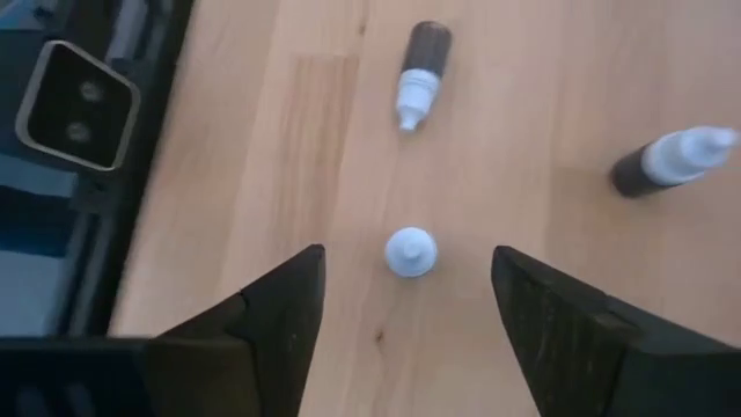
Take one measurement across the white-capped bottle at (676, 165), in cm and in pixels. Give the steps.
Real size ≈ 1.8 cm
Endpoints: (666, 135), (683, 183)
Apparent size = sqrt((683 - 666)^2 + (183 - 135)^2) = 51 px
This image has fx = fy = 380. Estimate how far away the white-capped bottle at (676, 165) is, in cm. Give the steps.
Depth = focal length * real size / apparent size = 380 * 1.8 / 51 = 13.4 cm
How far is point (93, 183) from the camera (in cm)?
17.6
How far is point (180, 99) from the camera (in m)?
0.19
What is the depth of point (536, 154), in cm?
16.8
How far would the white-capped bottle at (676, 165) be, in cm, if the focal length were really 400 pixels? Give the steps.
Depth = focal length * real size / apparent size = 400 * 1.8 / 51 = 14.1 cm
